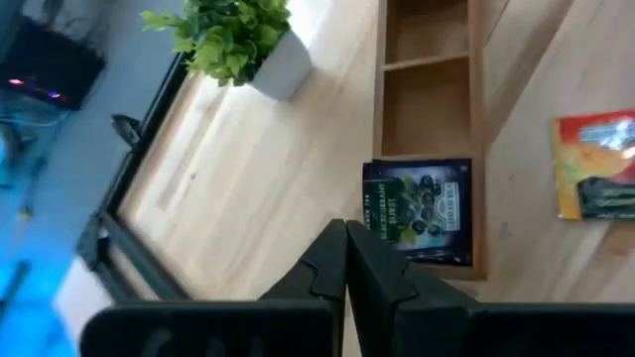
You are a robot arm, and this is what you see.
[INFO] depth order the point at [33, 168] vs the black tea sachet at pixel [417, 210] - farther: The point at [33, 168]
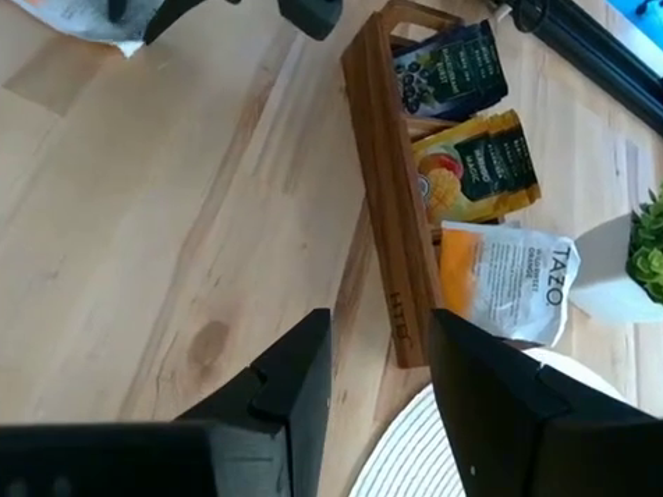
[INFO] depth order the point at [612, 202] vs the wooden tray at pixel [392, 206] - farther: The point at [612, 202]
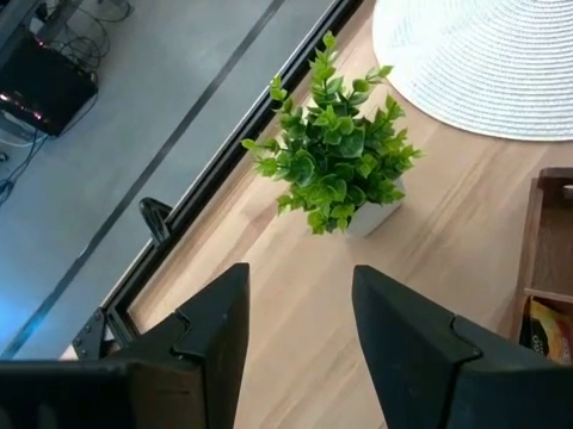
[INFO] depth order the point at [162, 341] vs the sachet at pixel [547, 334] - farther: The sachet at pixel [547, 334]
